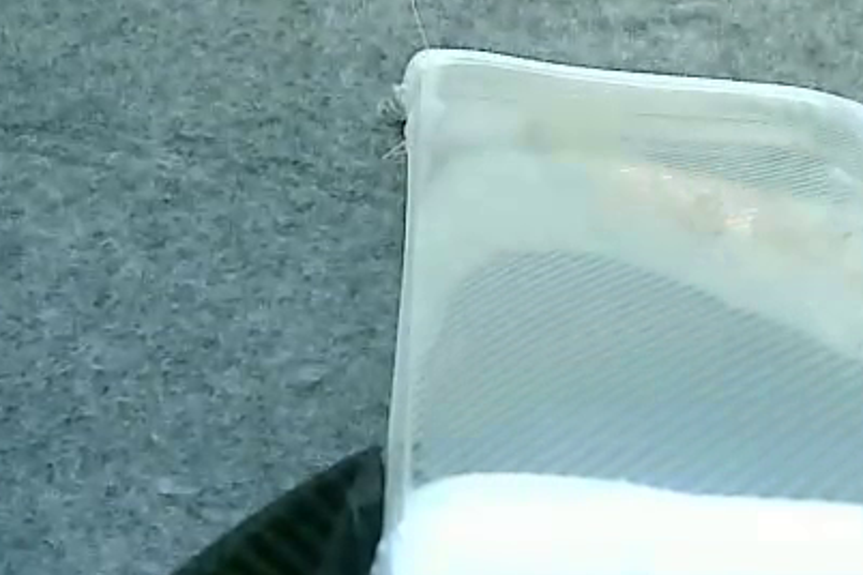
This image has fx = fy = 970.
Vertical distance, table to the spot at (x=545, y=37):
0.0cm
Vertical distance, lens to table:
27.9cm
